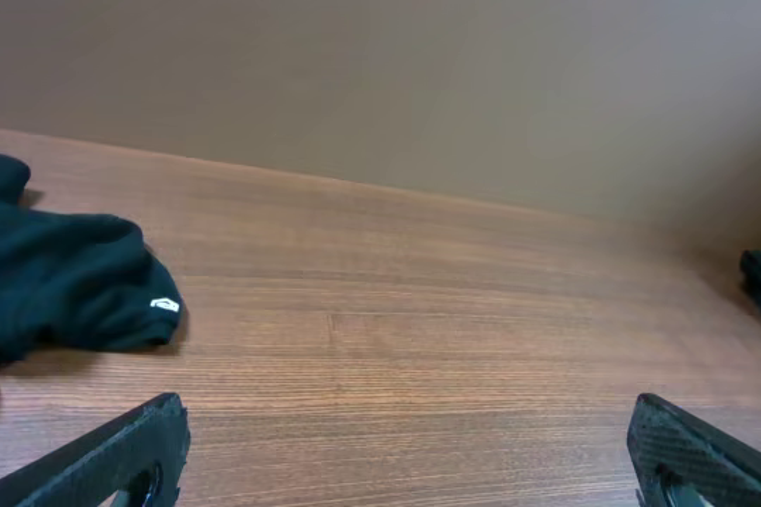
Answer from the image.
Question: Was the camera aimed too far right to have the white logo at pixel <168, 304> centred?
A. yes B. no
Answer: A

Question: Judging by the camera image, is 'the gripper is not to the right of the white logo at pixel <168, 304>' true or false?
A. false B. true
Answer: A

